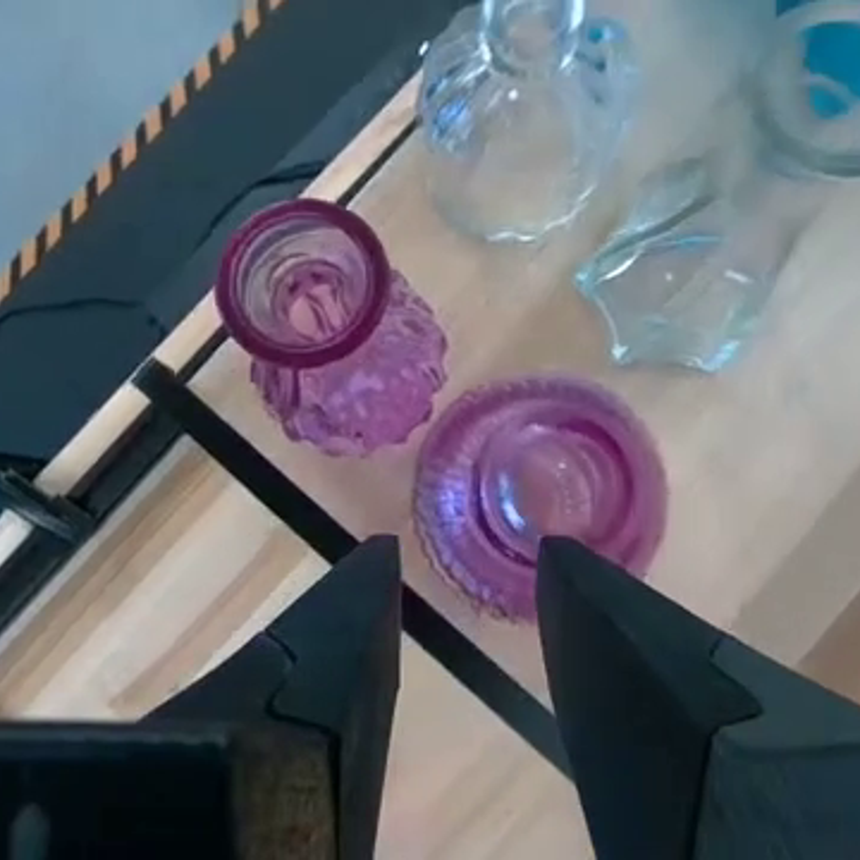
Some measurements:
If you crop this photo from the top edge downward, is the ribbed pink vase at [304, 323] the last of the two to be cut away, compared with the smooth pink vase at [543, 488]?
no
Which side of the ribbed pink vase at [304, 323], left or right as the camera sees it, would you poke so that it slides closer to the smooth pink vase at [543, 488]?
left
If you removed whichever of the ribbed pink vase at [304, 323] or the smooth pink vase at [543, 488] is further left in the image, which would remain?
the smooth pink vase
